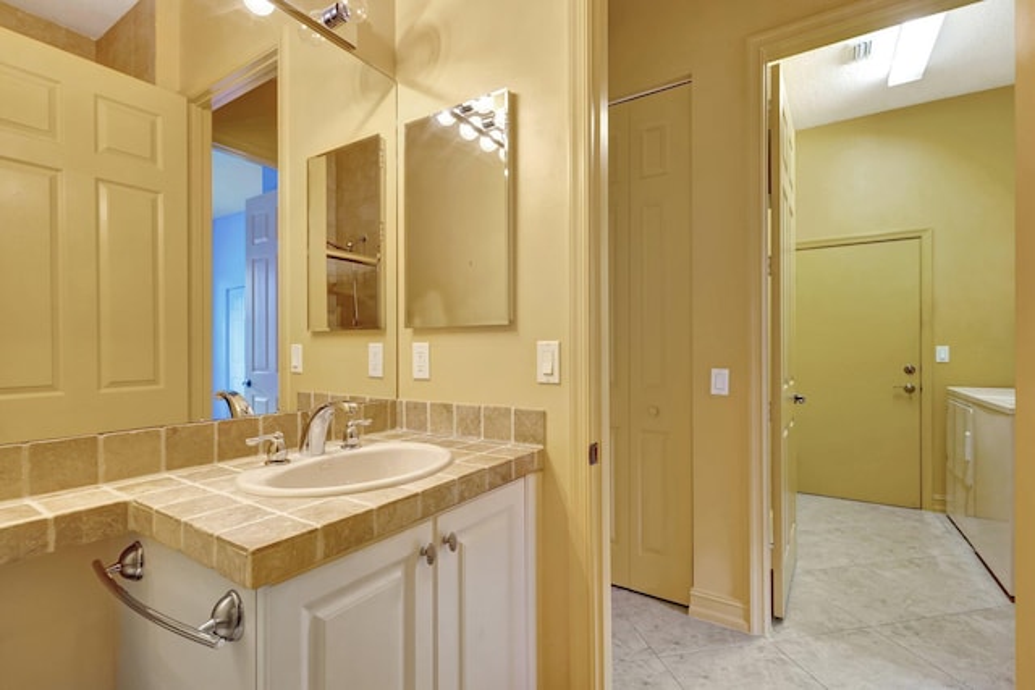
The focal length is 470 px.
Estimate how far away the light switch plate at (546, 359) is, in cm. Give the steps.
Edges: (548, 340), (548, 384)
Actual span ≈ 12.2 cm
Span in pixels = 384 − 340 = 44 px
Depth = focal length × actual span / span in pixels = 470 × 12.2 / 44 = 130.3 cm
